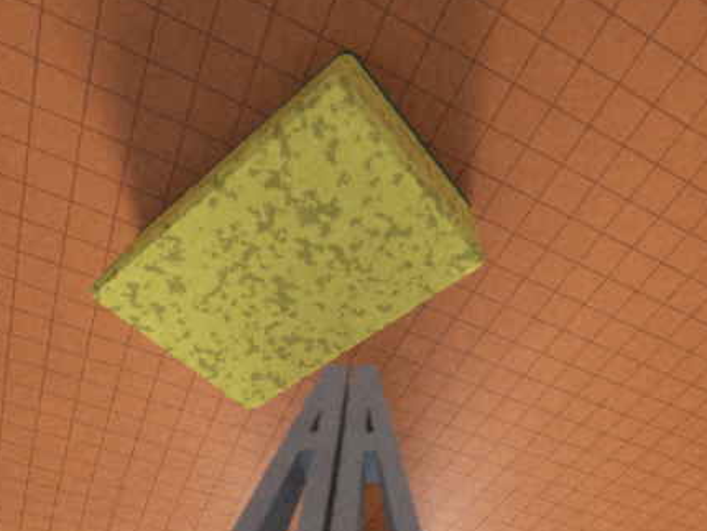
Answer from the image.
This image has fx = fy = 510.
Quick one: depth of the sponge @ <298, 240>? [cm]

The depth is 14.6 centimetres.

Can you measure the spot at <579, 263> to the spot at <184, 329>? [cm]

My estimate is 14.0 centimetres.

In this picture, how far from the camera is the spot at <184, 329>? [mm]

165 millimetres from the camera.

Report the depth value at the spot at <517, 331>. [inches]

Maybe 8.0 inches.

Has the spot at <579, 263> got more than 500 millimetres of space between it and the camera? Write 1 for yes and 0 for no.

0

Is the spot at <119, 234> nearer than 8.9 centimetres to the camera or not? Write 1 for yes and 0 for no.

0

